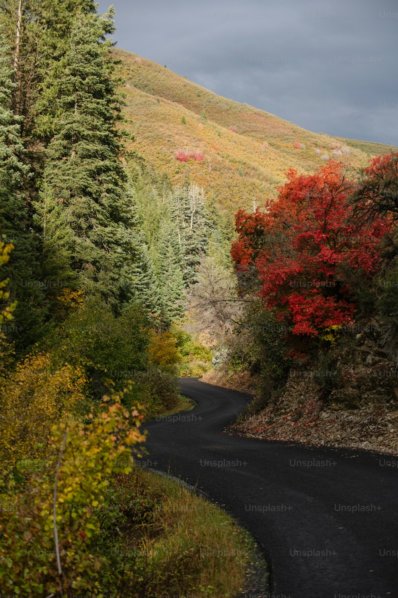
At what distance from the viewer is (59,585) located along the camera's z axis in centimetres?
389

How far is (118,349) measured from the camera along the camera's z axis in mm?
19688

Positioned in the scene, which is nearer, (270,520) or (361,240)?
(270,520)

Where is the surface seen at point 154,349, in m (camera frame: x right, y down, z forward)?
(-3.78, 4.25, 38.00)

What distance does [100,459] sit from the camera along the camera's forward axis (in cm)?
445

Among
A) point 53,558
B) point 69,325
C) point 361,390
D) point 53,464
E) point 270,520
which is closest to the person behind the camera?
point 53,558

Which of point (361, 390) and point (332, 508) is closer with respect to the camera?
point (332, 508)

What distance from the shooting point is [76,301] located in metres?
23.2

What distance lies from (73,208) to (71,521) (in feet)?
73.5

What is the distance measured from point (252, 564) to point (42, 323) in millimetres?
15671

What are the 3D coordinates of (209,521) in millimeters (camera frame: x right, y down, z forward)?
(168, 3397, 6898)

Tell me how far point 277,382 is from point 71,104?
65.4 feet

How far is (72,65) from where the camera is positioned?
25.5 m

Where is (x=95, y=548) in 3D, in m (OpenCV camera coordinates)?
(-1.29, 3.11, 5.62)

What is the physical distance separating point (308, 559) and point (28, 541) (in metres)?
3.49

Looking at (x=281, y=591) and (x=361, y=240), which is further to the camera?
(x=361, y=240)

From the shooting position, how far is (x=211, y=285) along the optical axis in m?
34.7

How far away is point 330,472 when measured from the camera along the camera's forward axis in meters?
9.55

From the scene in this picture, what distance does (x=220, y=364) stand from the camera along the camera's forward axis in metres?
42.2

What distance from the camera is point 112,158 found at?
27.0 meters

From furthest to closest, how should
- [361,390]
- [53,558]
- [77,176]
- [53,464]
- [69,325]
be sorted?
[77,176] > [69,325] > [361,390] > [53,464] > [53,558]

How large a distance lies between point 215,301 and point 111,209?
918 cm

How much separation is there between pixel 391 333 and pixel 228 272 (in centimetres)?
4000
